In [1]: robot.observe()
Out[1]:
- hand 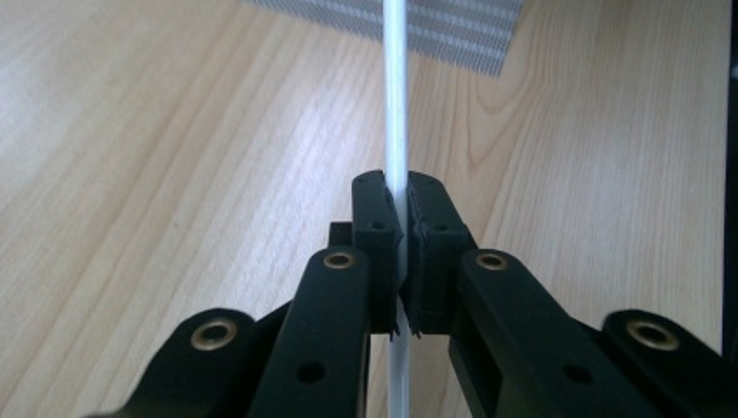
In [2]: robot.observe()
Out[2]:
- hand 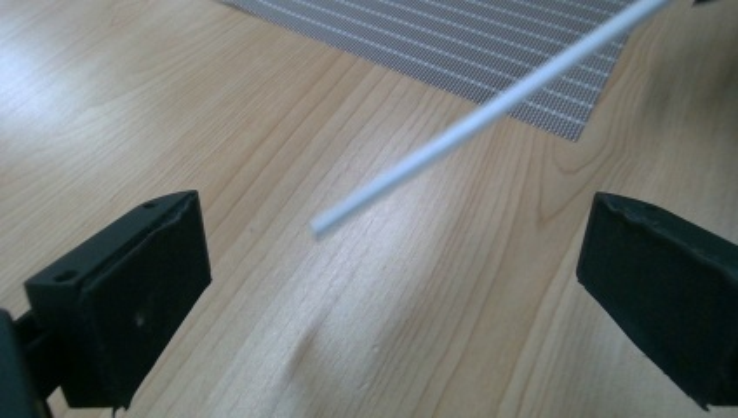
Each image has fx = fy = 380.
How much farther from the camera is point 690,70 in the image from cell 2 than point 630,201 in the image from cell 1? 3.9 cm
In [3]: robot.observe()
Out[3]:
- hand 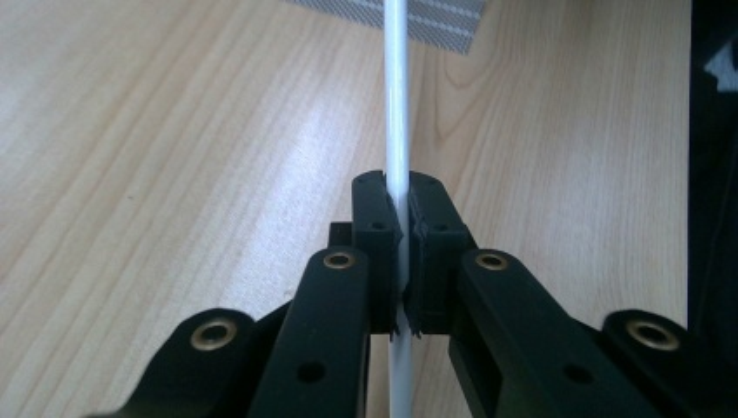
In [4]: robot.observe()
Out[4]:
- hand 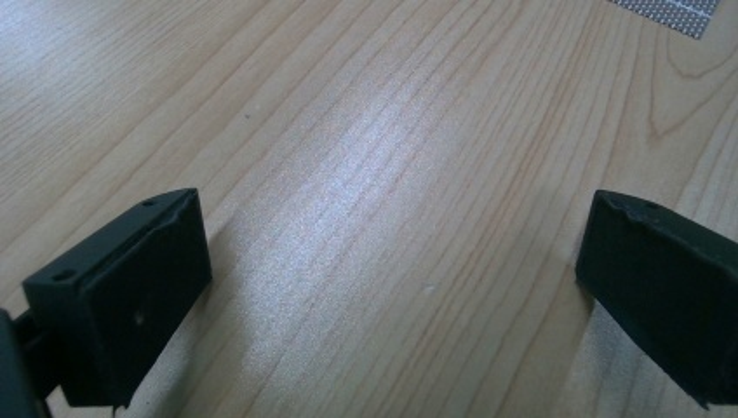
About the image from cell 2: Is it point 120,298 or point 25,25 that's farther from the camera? Point 25,25
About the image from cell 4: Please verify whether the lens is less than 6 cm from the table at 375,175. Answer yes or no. No
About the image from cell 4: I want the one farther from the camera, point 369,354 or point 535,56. Point 535,56
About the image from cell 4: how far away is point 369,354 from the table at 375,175 Approx. 4.8 cm
